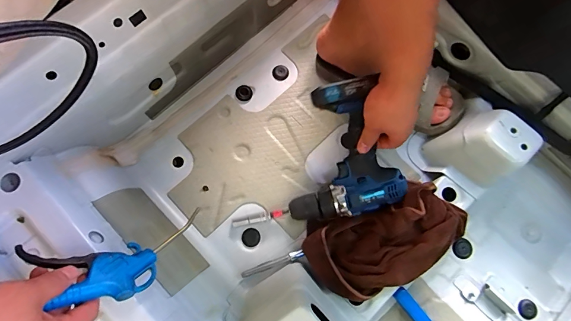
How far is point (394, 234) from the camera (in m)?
0.493
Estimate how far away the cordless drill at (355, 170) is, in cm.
52.5
